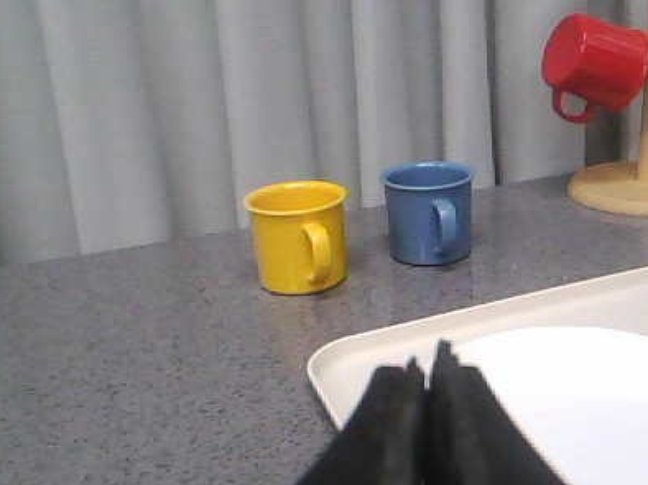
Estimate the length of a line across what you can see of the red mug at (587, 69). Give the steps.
Real size ≈ 9.1 cm
Endpoints: (544, 57), (641, 86)
Size in the image = √((641 − 544)² + (86 − 57)²) = 101 px
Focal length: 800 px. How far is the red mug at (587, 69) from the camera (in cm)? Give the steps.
Depth = focal length × real size ÷ size in the image = 800 × 9.1 ÷ 101 = 72.1 cm
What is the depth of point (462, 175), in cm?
65.9
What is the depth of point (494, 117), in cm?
83.8
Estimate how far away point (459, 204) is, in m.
0.628
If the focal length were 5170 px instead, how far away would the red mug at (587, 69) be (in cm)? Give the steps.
Depth = focal length × real size ÷ size in the image = 5170 × 9.1 ÷ 101 = 465.8 cm
